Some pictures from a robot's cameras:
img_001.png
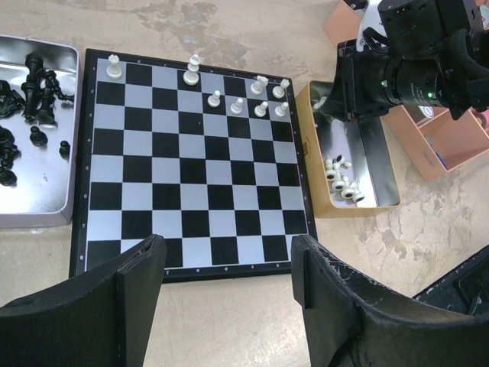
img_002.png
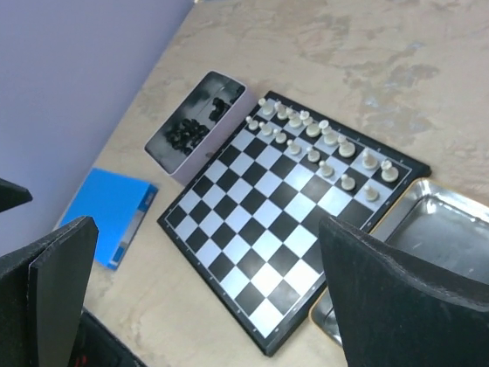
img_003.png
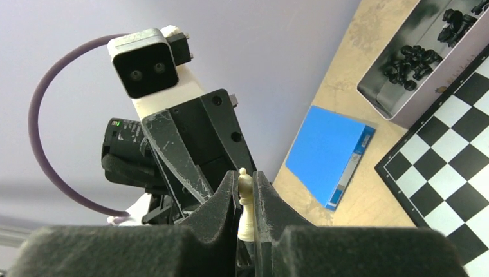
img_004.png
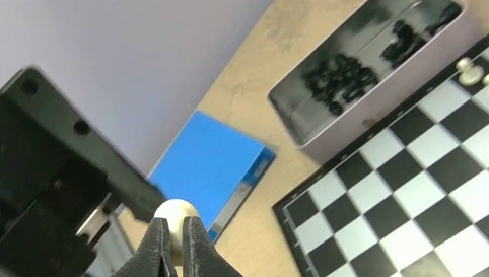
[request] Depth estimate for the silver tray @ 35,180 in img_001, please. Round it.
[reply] 0.35 meters
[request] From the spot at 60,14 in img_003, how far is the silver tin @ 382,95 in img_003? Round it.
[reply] 0.61 meters
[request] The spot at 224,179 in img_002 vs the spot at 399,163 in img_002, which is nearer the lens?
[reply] the spot at 399,163 in img_002
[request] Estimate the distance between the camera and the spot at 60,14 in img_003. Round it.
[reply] 0.54 meters
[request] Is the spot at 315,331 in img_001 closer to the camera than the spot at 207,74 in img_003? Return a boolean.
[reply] true
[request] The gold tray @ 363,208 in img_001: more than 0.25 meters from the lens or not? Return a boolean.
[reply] true
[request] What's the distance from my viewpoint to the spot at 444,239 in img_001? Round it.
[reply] 0.51 meters
